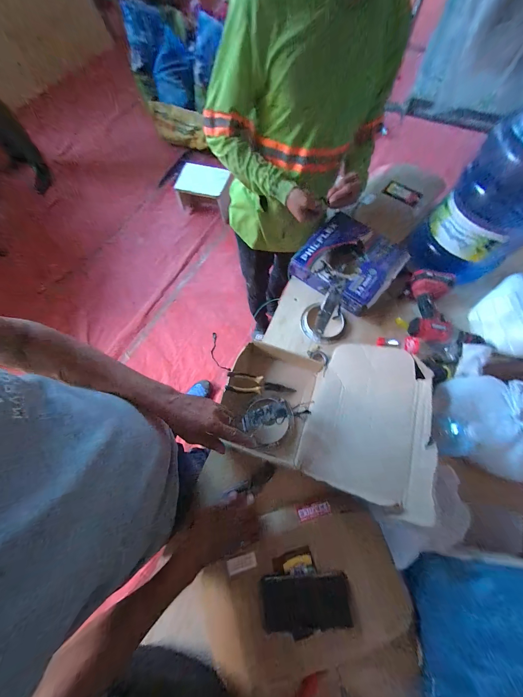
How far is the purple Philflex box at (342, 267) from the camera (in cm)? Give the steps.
Edge pixels: (307, 240), (388, 289)
True span: about 30.4 cm
Span in the image = sqrt((388 - 307)^2 + (289 - 240)^2) = 95 px
Focal length: about 240 px
Distance from the camera = focal length * true span / span in the image = 240 * 30.4 / 95 = 76.8 cm
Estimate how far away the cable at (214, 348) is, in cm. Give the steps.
Edge pixels: (212, 333), (228, 373)
True span: about 28.1 cm
Span in the image = sqrt((228 - 212)^2 + (373 - 333)^2) = 43 px
Distance from the camera = focal length * true span / span in the image = 240 * 28.1 / 43 = 156.8 cm
